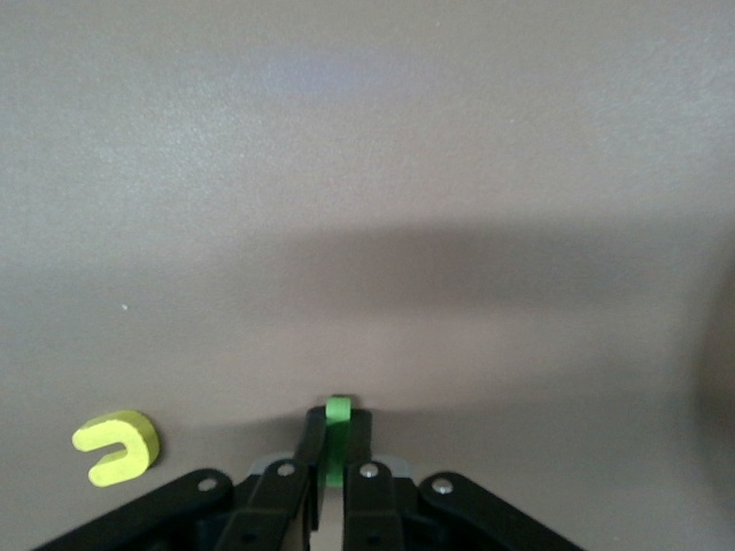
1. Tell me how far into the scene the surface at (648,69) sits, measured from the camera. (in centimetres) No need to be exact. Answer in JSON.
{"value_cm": 14}
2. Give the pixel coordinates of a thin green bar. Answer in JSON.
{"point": [338, 427]}
